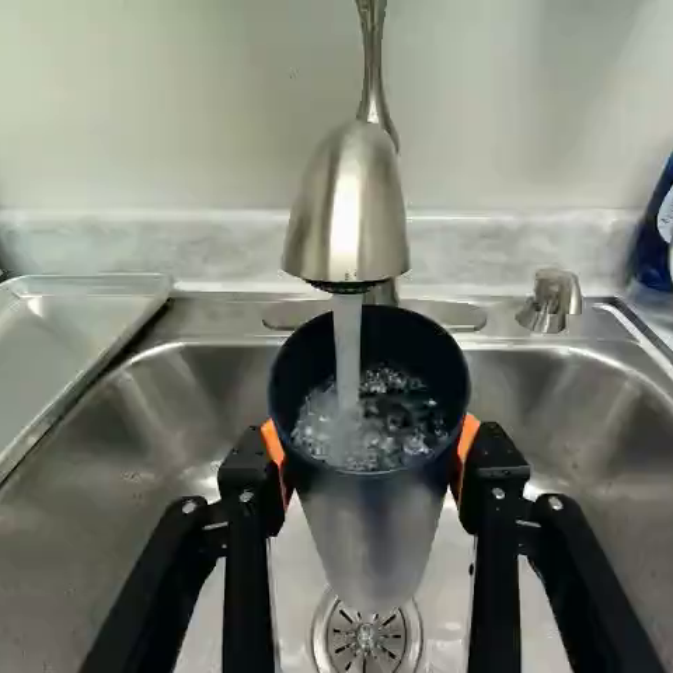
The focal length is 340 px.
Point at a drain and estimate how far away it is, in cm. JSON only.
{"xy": [354, 641], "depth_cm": 34.2}
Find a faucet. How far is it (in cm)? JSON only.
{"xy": [557, 297], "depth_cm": 35.5}
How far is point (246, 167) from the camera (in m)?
0.399
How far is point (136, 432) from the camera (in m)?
0.356
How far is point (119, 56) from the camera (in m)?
0.333
